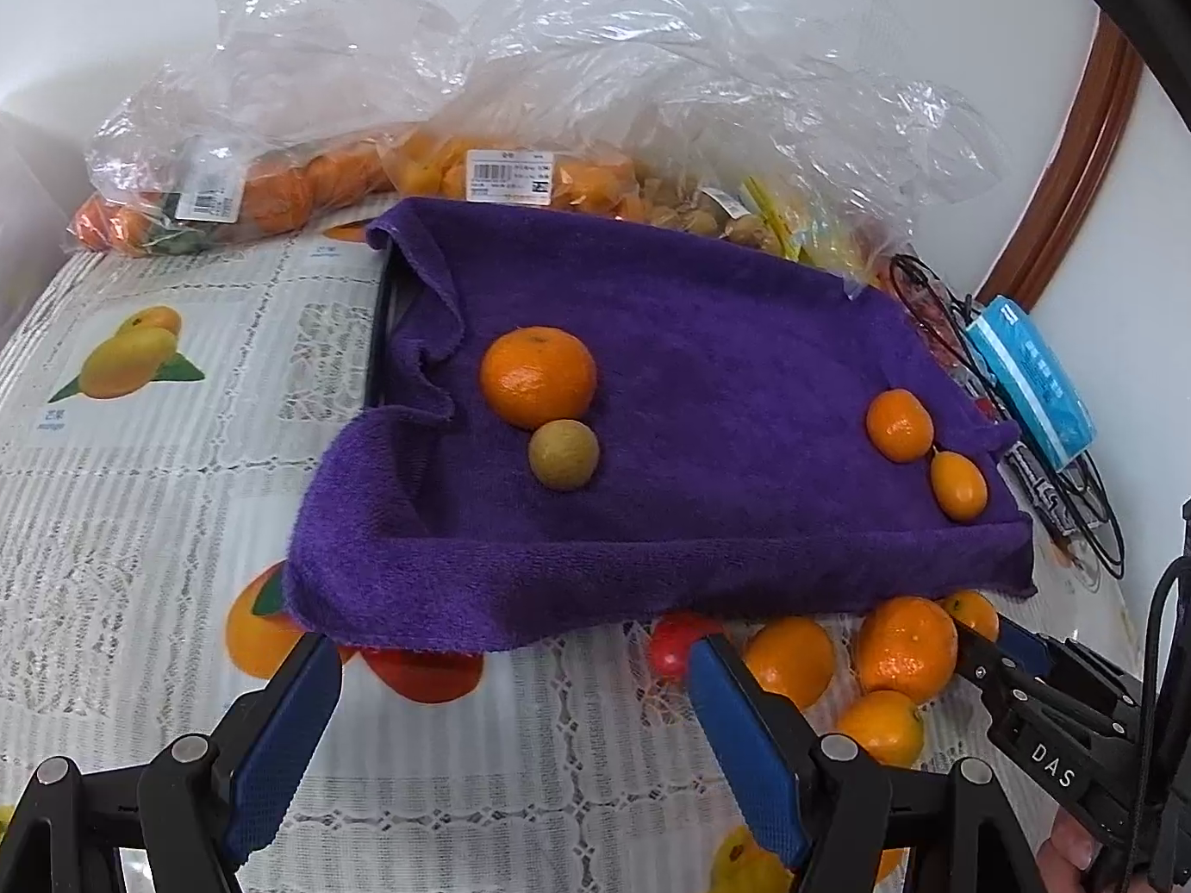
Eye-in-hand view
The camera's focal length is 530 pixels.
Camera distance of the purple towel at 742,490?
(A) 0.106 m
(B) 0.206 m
B
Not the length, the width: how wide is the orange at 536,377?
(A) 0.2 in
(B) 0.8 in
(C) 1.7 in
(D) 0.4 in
C
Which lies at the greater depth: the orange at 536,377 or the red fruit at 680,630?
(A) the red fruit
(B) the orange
B
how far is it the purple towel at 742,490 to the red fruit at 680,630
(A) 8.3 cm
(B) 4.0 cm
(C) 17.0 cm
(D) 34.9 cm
A
